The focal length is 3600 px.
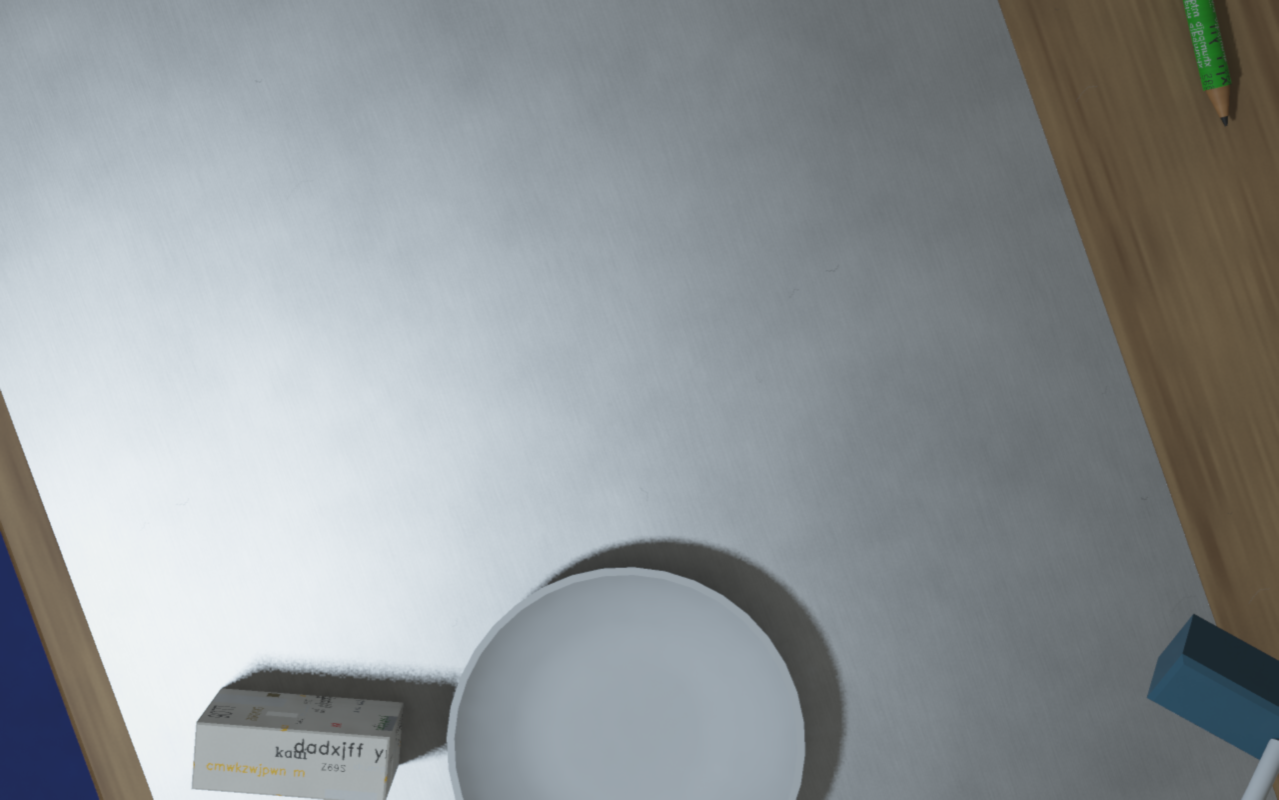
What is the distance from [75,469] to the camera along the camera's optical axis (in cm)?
145.2

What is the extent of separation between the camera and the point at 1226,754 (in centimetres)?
146.2

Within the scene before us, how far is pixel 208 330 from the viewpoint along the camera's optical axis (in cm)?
144.8

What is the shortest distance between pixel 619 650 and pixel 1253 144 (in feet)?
1.068

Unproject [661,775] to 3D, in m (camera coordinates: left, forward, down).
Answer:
(-0.009, 1.458, 0.152)

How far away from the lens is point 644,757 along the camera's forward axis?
1.457 m

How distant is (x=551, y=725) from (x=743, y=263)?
0.663ft

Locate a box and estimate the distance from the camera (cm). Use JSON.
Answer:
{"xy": [297, 746], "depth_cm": 137.5}

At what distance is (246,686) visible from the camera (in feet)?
4.786

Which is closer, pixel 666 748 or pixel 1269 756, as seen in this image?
pixel 1269 756

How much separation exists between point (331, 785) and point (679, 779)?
157 mm

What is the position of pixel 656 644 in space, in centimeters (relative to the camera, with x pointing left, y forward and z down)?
(-0.7, 145.4, 9.9)

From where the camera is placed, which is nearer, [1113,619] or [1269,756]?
[1269,756]

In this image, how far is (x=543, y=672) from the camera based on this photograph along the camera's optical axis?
1452mm

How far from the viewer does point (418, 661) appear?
1458 millimetres

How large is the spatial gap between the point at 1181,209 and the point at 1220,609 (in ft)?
0.533

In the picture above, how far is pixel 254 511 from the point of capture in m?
1.453
